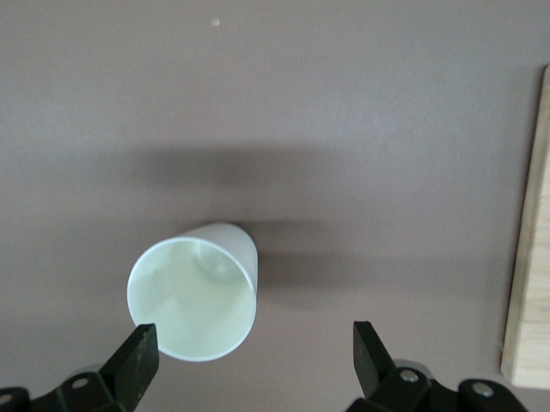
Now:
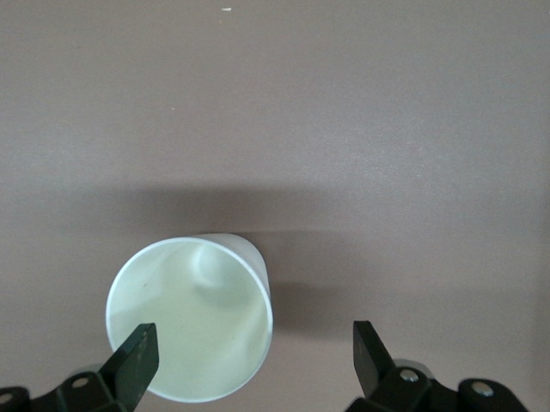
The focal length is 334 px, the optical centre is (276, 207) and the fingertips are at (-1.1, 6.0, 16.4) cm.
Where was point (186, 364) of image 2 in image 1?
[191, 330]
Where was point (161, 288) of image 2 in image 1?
[168, 272]
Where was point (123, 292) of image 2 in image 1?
[138, 279]
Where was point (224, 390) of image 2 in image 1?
[221, 350]
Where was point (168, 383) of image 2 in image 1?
[177, 344]
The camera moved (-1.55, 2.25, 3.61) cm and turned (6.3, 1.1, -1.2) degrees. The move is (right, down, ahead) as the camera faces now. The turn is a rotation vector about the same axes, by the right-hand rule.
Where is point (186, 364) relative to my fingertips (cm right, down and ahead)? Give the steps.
Same point in image 1: (191, 330)
Lens distortion: small, but there's too little parallax to triangulate reliably
Depth ≈ 16.8 cm
Right of the camera = (x − centre x) × depth ÷ focal length = (186 − 276) × 16.8 ÷ 334 = -4.5 cm
Down from the camera = (y − centre y) × depth ÷ focal length = (364 − 207) × 16.8 ÷ 334 = 7.9 cm
Offset = (right, down, depth) − fingertips = (-4.5, 7.9, 16.8) − (-1.1, 6.0, 16.4) = (-3.4, 1.9, 0.4) cm
If I closed now, would that point be between the fingertips? no
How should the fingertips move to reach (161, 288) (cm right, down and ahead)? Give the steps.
Same point in image 1: (168, 272)
Lens distortion: small
With the camera's turn undone = (168, 272) rotated by (-6.3, -1.1, 1.2) degrees = (156, 309)
Parallax in y = 309 − 288 = 21 px
Pixels from centre = 309 − 207 = 102 px
Depth = (focal length × move down − pixels from centre × move ahead) ÷ parallax = (334 × 2.25 − 102 × 3.61) ÷ 21 = (751.5 − 368.22) ÷ 21 = 383.28 ÷ 21 = 18.3 cm
Right of the camera = (x − centre x) × depth ÷ focal length = (161 − 276) × 18.3 ÷ 334 = -6.3 cm
Down from the camera = (y − centre y) × depth ÷ focal length = (288 − 207) × 18.3 ÷ 334 = 4.4 cm
Offset = (right, down, depth) − fingertips = (-6.3, 4.4, 18.3) − (-1.1, 6.0, 16.4) = (-5.2, -1.6, 1.9) cm
If I closed now, would that point be between the fingertips? no
